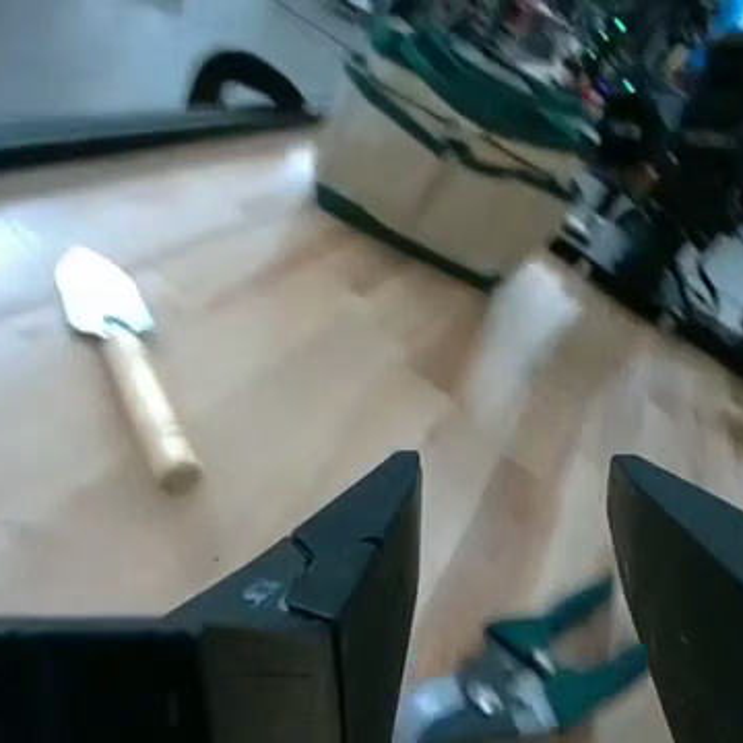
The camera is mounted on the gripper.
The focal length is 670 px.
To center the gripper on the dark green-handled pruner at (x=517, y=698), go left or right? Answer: right
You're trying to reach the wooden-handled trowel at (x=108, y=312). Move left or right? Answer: left
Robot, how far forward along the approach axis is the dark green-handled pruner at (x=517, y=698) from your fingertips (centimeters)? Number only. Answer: 10.3
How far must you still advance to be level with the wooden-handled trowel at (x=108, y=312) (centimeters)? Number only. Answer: 21.8
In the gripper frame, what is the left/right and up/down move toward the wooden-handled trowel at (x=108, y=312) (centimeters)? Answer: left: 18.0, down: 2.6
